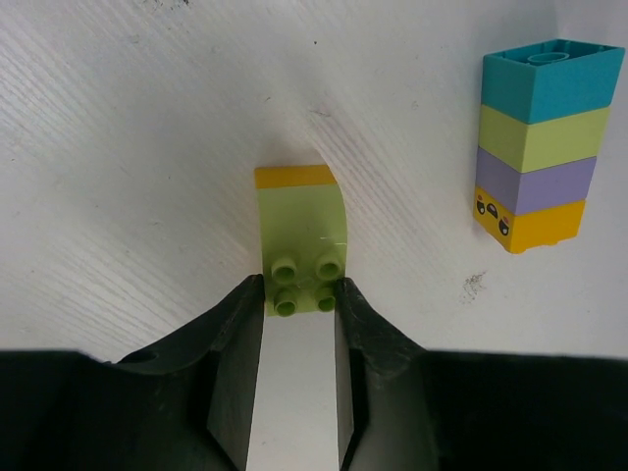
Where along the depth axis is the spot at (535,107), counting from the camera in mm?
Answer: 129 millimeters
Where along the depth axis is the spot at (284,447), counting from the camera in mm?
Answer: 272 millimeters
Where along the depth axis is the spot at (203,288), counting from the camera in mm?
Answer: 185 millimeters
